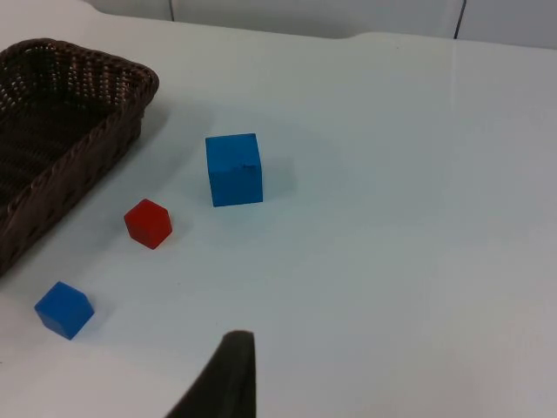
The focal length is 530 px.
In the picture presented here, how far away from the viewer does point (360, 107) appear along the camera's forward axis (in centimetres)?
62.1

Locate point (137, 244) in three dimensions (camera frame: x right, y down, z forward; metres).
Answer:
(-0.129, 0.019, 0.489)

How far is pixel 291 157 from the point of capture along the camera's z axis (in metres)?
0.566

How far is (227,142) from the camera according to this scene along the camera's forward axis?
0.507 m

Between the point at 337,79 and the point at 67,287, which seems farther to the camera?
the point at 337,79

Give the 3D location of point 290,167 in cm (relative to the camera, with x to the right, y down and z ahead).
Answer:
(1.3, -5.9, 55.5)

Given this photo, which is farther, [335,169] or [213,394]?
[335,169]

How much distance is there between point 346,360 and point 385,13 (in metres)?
0.495

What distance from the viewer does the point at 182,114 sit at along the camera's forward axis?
0.614 metres

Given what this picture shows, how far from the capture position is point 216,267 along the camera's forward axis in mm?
471

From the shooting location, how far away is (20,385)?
40.1 centimetres

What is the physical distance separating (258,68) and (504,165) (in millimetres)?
317

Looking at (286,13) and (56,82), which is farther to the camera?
(286,13)

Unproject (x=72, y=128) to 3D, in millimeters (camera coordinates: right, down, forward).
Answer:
(-223, -104, 583)

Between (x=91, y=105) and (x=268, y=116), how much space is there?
19.8 cm

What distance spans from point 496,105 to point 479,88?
3.6cm

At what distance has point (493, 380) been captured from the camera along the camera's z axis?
40.0cm

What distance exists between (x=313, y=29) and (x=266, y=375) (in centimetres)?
52.3

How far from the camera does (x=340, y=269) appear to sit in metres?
0.468

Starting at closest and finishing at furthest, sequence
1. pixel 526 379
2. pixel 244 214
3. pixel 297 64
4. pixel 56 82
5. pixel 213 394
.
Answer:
pixel 213 394, pixel 526 379, pixel 244 214, pixel 56 82, pixel 297 64

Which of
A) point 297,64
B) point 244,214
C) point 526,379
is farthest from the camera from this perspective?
point 297,64

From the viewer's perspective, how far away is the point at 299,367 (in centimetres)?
40.8

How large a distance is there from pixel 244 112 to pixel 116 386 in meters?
0.342
